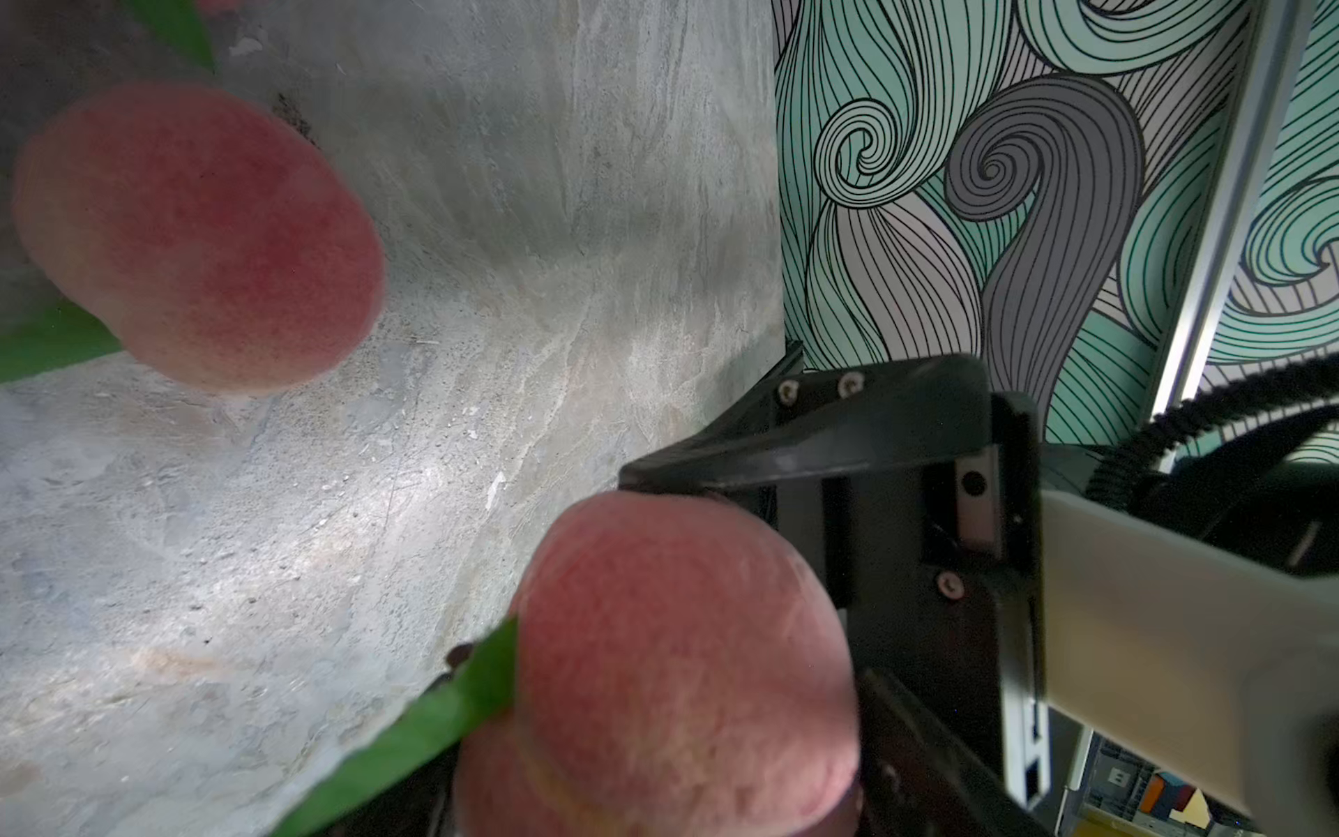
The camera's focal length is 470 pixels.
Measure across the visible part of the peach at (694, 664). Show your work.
Real size: about 5.6 cm
Edges: (517, 661), (851, 668)
Size in the image = sqrt((851 - 517)^2 + (668 - 661)^2) = 334 px
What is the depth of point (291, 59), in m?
0.18
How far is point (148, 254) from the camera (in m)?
0.12
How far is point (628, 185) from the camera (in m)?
0.35
